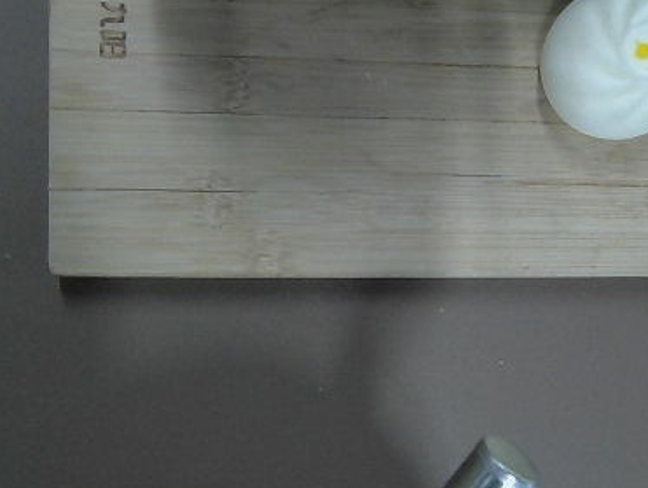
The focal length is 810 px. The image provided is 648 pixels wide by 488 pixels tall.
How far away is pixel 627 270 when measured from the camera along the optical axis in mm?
329

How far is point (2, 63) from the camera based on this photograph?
0.333m

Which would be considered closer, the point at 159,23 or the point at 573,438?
the point at 159,23

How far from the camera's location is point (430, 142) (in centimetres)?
32.5

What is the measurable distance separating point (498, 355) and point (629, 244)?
0.236ft

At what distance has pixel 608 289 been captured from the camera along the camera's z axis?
34.1 centimetres

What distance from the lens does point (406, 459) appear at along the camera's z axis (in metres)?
0.339

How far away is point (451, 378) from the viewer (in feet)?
1.113

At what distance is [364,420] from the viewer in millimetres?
339

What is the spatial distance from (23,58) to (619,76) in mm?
234

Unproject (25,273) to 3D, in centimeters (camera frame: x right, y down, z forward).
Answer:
(-12.0, 1.2, 33.4)

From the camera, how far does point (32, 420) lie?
334 mm

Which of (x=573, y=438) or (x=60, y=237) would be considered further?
(x=573, y=438)

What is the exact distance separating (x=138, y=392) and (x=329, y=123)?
0.134 meters

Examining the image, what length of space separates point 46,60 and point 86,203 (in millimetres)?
63

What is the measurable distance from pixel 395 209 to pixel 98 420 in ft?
0.486

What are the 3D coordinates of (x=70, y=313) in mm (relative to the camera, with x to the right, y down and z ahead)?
(-102, 28, 334)

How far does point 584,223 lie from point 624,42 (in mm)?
75

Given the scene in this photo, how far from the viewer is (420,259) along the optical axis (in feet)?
1.068

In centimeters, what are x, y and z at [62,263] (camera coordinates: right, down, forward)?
(-10.1, 0.7, 32.0)
